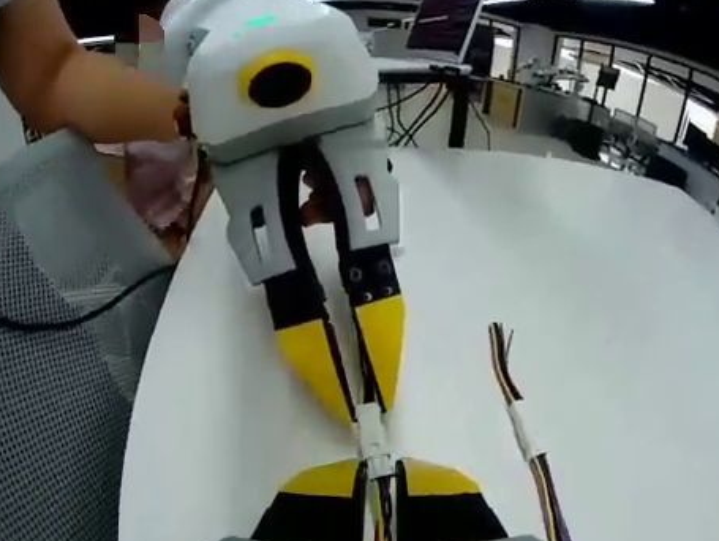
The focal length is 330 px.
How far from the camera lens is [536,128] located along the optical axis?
432.7cm

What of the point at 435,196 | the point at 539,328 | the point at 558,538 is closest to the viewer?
the point at 558,538

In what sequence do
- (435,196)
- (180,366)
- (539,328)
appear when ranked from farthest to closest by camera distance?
(435,196)
(539,328)
(180,366)

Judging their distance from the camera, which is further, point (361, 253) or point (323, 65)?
point (361, 253)

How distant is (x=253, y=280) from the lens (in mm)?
140

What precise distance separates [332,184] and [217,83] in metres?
0.07

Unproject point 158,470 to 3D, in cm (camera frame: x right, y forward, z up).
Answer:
(-11.0, 13.1, -10.1)

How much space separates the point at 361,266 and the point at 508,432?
0.386 ft

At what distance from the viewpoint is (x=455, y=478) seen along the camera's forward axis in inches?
3.26

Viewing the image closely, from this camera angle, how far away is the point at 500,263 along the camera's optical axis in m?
0.27

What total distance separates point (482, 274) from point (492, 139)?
414.9cm

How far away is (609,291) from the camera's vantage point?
0.25 metres

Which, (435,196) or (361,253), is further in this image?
(435,196)

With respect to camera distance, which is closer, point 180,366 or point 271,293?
point 271,293

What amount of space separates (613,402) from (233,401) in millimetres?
237

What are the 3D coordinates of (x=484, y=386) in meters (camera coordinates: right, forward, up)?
(0.072, 0.175, -0.066)

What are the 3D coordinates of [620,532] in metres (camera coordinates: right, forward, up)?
(0.136, 0.091, -0.129)

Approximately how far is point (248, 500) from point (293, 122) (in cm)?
16.9

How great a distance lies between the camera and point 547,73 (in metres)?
4.21

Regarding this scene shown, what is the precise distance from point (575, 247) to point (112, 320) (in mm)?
431

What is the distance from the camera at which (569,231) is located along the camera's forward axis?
0.33 m

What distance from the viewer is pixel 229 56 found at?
0.301ft

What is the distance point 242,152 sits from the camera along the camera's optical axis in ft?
0.45
